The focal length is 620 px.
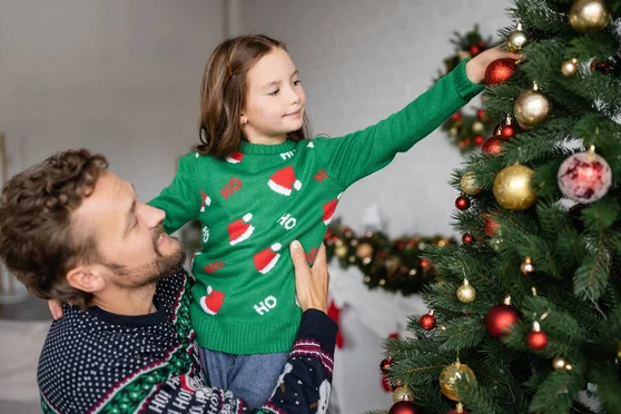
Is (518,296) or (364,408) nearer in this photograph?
(518,296)

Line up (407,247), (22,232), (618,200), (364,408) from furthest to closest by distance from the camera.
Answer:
(364,408), (407,247), (22,232), (618,200)

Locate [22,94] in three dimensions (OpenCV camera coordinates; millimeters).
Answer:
(-2069, -812, 4473)

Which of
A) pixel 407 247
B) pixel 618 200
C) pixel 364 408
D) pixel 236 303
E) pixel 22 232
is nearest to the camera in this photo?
pixel 618 200

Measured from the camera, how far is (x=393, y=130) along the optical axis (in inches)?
53.2

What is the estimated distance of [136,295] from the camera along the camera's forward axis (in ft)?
4.23

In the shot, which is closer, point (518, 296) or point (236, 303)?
point (518, 296)

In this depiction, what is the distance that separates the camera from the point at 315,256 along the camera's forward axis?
1472 millimetres

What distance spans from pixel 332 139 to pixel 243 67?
0.27 meters

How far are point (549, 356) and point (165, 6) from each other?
4838 millimetres

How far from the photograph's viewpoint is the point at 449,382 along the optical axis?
98 cm

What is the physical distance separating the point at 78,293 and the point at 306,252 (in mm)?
509

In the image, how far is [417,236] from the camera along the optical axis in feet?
9.45

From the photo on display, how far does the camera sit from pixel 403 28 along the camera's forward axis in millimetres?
3215

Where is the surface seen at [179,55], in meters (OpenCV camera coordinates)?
(-1.08, -1.26, 5.15)

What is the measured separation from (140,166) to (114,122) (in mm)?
392

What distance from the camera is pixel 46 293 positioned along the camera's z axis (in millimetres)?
1259

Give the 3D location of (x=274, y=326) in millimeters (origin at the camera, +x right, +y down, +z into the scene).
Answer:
(-81, 267, 1383)

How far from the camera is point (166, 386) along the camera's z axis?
1.18 metres

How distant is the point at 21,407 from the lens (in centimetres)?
237

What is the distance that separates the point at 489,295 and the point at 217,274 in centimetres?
65

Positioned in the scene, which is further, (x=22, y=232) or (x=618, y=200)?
(x=22, y=232)

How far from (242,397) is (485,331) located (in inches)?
23.1
